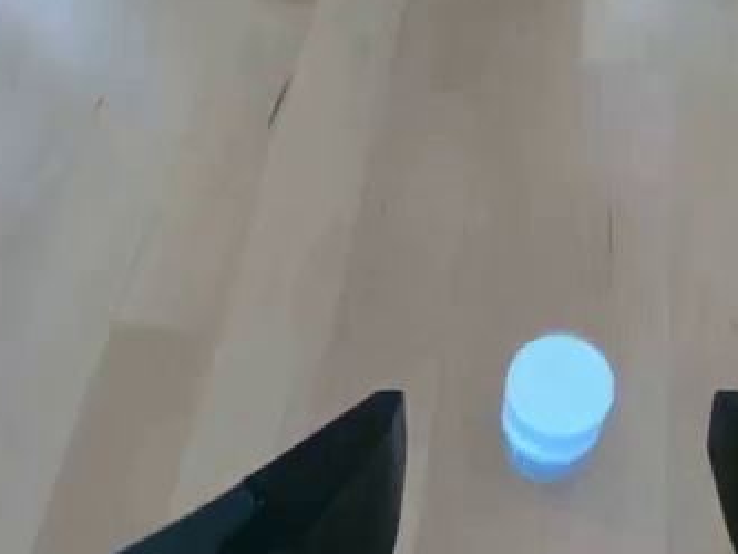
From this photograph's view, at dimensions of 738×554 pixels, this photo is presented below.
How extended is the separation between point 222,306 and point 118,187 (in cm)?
8.5

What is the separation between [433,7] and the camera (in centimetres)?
38.8

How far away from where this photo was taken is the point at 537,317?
295mm

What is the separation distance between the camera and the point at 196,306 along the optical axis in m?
0.32

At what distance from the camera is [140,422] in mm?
303

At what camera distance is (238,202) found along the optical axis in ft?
1.14

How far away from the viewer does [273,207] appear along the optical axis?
13.49 inches

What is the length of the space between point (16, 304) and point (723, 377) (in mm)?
300

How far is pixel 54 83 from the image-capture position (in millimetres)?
398

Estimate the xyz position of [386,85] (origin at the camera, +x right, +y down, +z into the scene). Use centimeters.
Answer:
(1.0, -9.5, 36.7)

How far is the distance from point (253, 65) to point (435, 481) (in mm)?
232

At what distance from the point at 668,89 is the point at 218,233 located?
0.739ft

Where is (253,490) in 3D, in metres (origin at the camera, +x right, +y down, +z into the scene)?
(-0.011, 0.022, 0.076)

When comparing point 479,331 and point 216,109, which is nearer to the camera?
point 479,331

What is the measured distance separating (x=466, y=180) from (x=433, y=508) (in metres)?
0.15

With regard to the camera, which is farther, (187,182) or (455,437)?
(187,182)

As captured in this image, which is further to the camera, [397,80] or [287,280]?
[397,80]

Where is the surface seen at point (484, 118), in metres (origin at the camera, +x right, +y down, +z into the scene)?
(0.056, -0.077, 0.349)

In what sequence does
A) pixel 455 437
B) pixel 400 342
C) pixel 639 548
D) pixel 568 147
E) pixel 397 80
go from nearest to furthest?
1. pixel 639 548
2. pixel 455 437
3. pixel 400 342
4. pixel 568 147
5. pixel 397 80

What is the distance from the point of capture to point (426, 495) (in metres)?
0.27

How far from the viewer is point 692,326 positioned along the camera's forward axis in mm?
282

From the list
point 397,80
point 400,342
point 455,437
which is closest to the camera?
point 455,437

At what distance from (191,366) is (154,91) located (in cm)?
15.3
